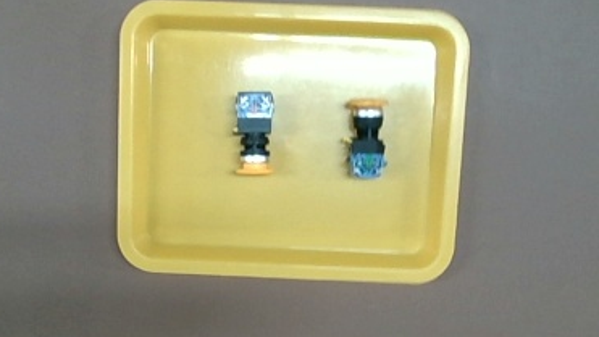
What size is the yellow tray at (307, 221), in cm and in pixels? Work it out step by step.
Physical size ≈ 33.2 cm
Edges: (120, 134), (461, 148)
Apparent size = √((461 − 120)² + (148 − 134)²) = 341 px
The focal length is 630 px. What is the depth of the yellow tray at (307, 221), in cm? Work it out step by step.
Depth = focal length × physical size ÷ apparent size = 630 × 33.2 ÷ 341 = 61.3 cm
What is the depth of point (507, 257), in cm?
64.0
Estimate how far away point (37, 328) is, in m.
0.660
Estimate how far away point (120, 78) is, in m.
0.611
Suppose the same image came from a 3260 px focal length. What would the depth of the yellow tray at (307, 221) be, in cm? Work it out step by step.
Depth = focal length × physical size ÷ apparent size = 3260 × 33.2 ÷ 341 = 317.4 cm
